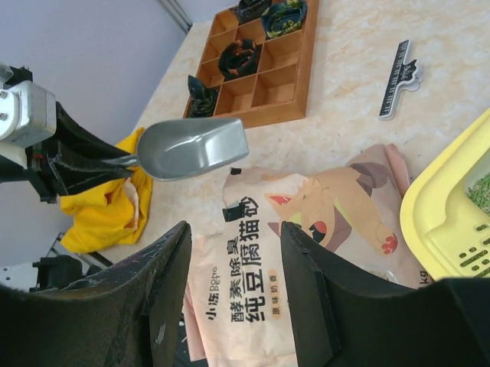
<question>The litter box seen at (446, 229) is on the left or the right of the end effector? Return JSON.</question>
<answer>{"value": "right"}</answer>
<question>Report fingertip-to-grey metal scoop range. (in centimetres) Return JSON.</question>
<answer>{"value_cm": 27.3}</answer>
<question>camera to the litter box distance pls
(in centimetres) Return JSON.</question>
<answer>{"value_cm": 26.9}</answer>
